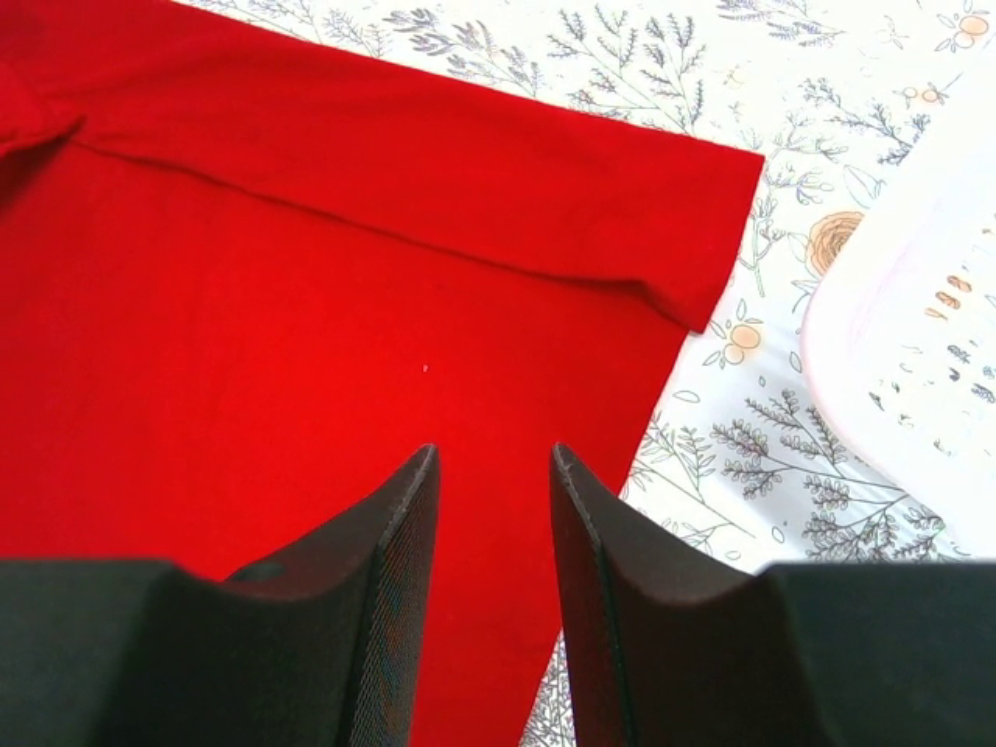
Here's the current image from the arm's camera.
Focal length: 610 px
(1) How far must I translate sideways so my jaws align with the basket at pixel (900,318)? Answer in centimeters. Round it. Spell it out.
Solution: eighteen centimetres right
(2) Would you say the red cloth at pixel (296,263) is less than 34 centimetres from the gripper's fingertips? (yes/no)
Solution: yes
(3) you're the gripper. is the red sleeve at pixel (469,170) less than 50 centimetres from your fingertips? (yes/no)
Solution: yes
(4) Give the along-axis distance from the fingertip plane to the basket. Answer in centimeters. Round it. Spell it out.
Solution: eleven centimetres
